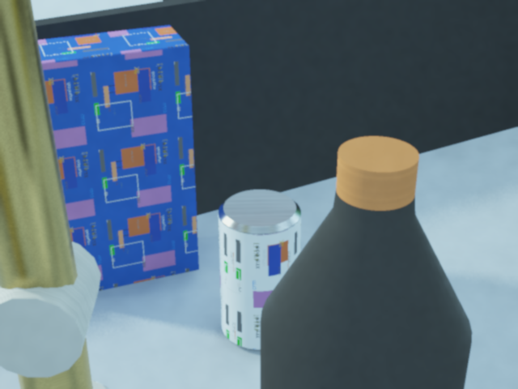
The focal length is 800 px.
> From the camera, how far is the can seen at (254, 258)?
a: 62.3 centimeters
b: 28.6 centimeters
a
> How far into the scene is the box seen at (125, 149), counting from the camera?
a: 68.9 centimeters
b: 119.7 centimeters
a
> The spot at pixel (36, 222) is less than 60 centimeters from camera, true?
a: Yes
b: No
a
